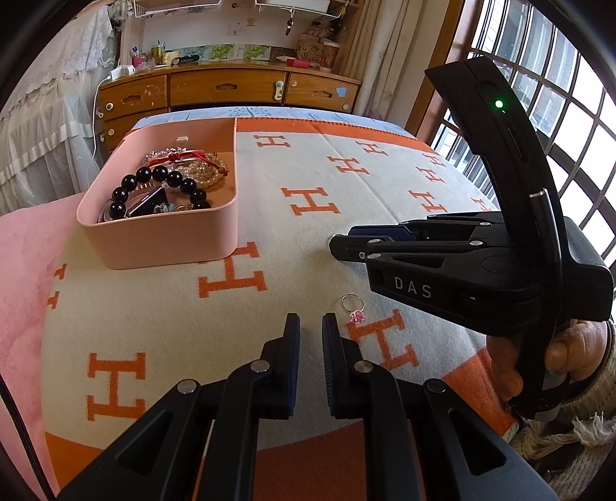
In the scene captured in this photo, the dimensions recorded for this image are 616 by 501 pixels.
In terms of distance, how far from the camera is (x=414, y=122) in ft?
2.640

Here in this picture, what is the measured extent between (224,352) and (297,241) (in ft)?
0.334

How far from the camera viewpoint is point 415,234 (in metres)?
0.155

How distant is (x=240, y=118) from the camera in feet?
1.164

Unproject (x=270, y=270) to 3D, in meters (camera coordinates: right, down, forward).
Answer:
(-0.026, 0.006, 0.165)

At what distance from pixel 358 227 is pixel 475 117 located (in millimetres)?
134

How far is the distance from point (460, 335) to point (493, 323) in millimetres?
119

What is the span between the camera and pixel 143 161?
214 mm

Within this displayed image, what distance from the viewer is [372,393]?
6.6cm

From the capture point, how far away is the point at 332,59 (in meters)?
0.873

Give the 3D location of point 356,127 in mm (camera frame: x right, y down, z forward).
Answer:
(104, -282, 434)

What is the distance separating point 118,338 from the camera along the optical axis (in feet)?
0.354

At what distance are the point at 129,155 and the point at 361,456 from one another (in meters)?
0.332

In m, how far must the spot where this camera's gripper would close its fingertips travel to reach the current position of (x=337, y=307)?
0.033

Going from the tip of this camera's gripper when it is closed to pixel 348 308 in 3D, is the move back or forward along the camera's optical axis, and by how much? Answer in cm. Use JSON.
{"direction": "forward", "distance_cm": 2.7}

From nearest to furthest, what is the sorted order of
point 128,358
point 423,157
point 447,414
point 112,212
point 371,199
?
point 447,414 → point 128,358 → point 112,212 → point 371,199 → point 423,157

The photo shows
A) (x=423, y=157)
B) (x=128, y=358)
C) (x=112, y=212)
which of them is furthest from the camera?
(x=423, y=157)

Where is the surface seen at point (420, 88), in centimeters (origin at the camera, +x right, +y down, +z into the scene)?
(47.6, -72.8, 71.0)

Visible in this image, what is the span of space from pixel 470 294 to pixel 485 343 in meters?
0.146

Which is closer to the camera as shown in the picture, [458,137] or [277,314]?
[277,314]

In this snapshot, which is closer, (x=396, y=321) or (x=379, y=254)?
(x=379, y=254)

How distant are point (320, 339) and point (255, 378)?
0.253 ft

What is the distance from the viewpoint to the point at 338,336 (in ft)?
0.342

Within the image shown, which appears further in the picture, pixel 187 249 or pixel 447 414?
pixel 187 249

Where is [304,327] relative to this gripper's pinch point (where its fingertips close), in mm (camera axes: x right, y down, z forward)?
(-1, 6, 12)

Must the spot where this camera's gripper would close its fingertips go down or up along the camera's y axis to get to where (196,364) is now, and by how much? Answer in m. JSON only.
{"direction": "down", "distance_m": 0.023}

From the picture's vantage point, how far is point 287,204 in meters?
0.217
